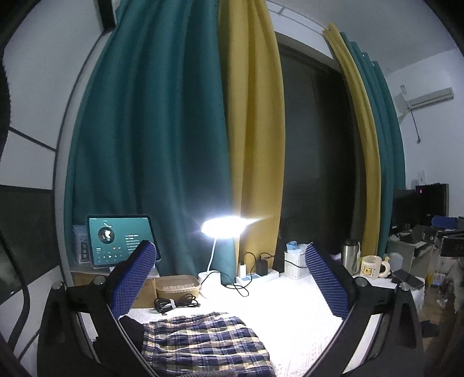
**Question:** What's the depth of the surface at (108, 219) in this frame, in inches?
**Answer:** 18.8 inches

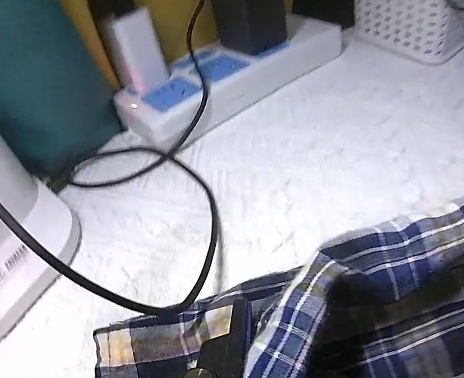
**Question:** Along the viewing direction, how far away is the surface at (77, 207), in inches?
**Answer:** 7.9 inches

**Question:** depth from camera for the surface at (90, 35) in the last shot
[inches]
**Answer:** 7.4 inches

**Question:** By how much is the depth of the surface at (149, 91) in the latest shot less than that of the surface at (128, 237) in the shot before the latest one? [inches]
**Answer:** 10.7 inches

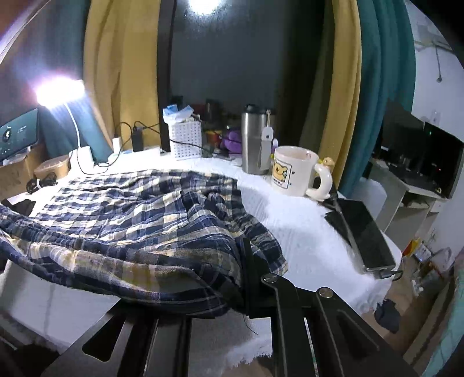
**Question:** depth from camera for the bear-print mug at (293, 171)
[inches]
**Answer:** 12.8 inches

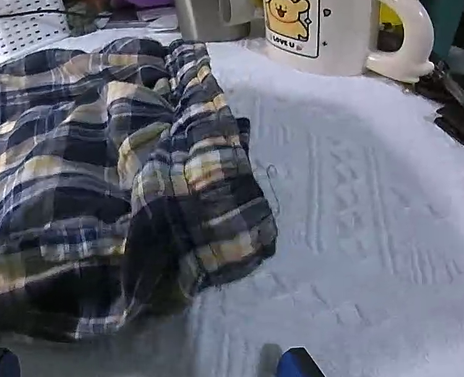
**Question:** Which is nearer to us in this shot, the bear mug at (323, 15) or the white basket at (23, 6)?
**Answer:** The bear mug

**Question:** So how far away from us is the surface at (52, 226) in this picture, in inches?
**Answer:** 4.8 inches

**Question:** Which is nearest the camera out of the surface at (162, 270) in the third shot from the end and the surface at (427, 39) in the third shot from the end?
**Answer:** The surface at (162, 270) in the third shot from the end

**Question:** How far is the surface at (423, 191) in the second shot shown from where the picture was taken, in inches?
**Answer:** 6.6 inches

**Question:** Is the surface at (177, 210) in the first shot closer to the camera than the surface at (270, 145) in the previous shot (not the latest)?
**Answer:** No

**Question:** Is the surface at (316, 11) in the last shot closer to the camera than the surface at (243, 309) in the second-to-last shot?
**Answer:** No

